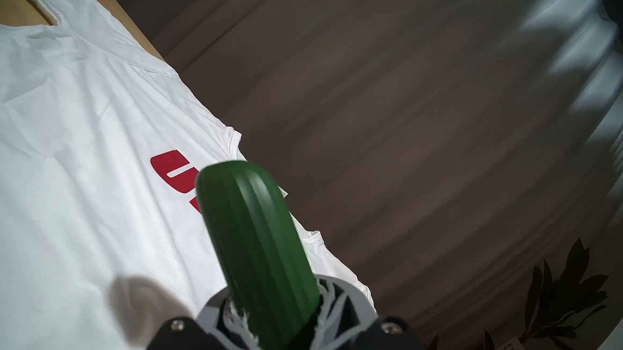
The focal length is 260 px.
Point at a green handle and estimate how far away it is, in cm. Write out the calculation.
Position in the image: (256, 244)
Endpoints: (229, 291), (307, 262)
Apparent size = √((307 − 229)² + (291 − 262)²) = 83 px
Real size ≈ 3.0 cm
Depth = focal length × real size ÷ apparent size = 260 × 3.0 ÷ 83 = 9.4 cm
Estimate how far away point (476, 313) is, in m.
1.129
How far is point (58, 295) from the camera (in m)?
0.079
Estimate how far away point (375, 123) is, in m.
0.974
